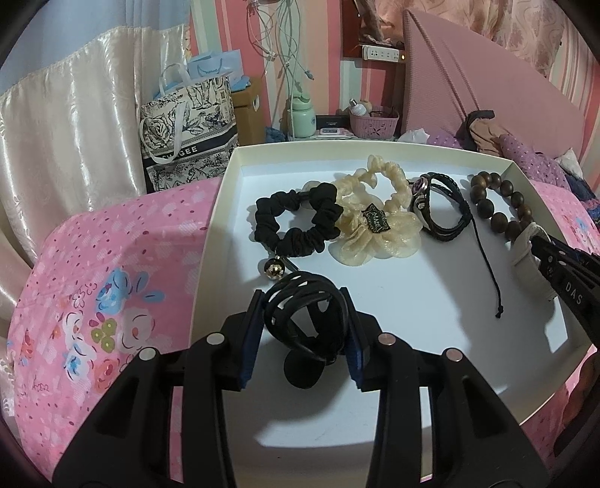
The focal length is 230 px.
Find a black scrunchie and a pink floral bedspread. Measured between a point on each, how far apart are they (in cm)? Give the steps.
Black scrunchie: at (299, 243), depth: about 14.6 cm
Pink floral bedspread: at (113, 280), depth: about 13.1 cm
Difference across the image: about 14.4 cm
Depth difference = 14.6 - 13.1 = 1.5 cm
Distance = sqrt(difference across the image^2 + depth difference^2) = sqrt(14.4^2 + 1.5^2) = 14.5 cm
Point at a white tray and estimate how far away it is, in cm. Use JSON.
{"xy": [290, 436], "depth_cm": 9.1}
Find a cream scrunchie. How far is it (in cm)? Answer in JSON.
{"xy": [357, 244], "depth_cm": 14.7}
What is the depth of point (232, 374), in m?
0.063
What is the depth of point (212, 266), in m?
0.130
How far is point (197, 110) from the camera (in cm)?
42.9
